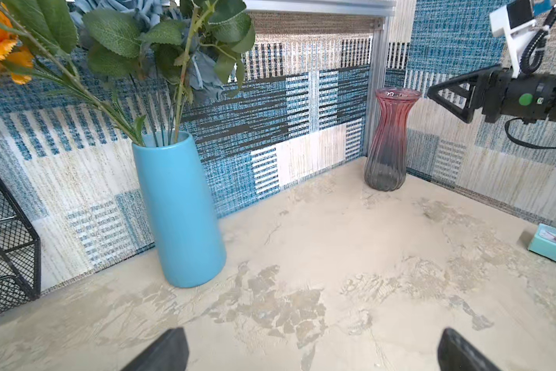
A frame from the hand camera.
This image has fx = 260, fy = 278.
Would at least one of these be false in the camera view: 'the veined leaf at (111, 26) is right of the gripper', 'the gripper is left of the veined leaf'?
Yes.

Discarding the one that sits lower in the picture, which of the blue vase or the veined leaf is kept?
The veined leaf.

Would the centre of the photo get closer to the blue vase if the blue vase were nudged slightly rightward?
Yes.

